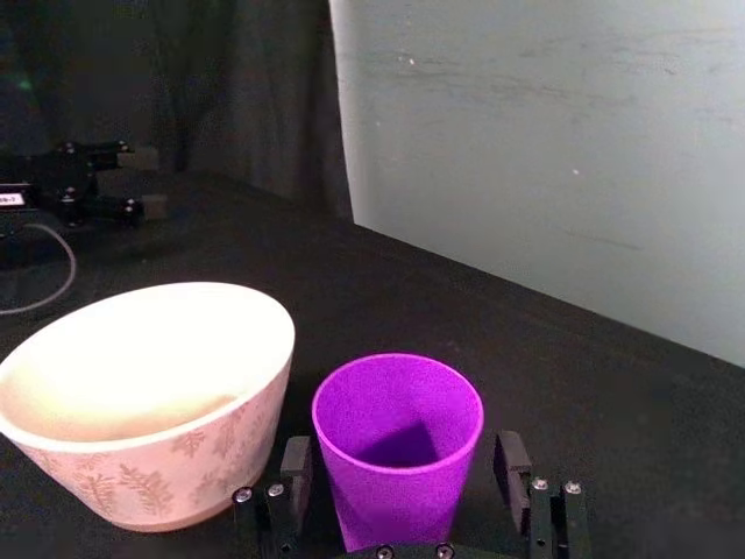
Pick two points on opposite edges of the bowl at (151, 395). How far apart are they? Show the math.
Physical span ~ 13.1 cm
Edges: (147, 288), (147, 531)
Span in pixels = 531 - 288 = 243 px
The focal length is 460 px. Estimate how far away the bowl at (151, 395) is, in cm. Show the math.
Distance = focal length * physical span / span in pixels = 460 * 13.1 / 243 = 24.8 cm
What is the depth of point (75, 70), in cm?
70.0
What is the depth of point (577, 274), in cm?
69.5
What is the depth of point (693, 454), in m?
0.26
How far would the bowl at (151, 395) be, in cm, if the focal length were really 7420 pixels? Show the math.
Distance = focal length * physical span / span in pixels = 7420 * 13.1 / 243 = 400.0 cm
